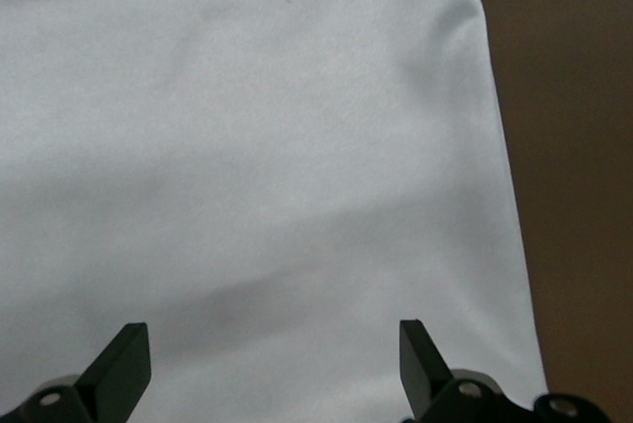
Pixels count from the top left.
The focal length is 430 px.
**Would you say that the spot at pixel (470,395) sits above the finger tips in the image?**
No.

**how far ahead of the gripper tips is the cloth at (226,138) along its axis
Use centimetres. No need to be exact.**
About 8 centimetres.

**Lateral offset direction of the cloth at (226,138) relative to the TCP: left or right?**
Pretty sure it's left.

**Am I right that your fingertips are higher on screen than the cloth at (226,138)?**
No.

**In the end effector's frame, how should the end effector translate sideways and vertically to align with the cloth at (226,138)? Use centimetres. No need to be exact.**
Go 3 centimetres to the left and 7 centimetres up.

